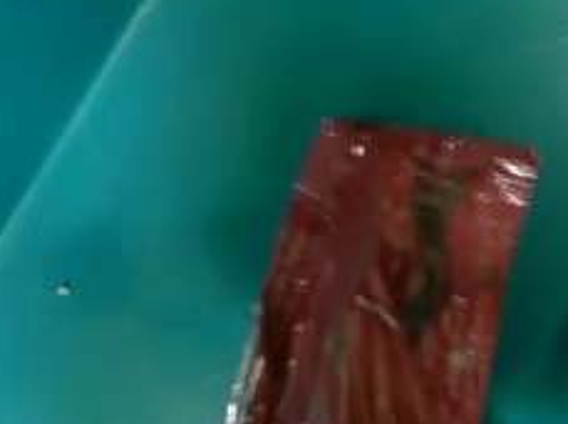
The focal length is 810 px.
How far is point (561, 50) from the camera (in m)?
0.10
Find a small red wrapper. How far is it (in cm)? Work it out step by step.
Location: (412, 199)
Endpoints: (260, 375), (478, 423)
Apparent size = √((478 - 260)² + (423 - 375)²) = 223 px
True size ≈ 2.8 cm
Distance from the camera = focal length · true size / apparent size = 810 · 2.8 / 223 = 10.2 cm
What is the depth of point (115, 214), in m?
0.11
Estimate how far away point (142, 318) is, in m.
0.11
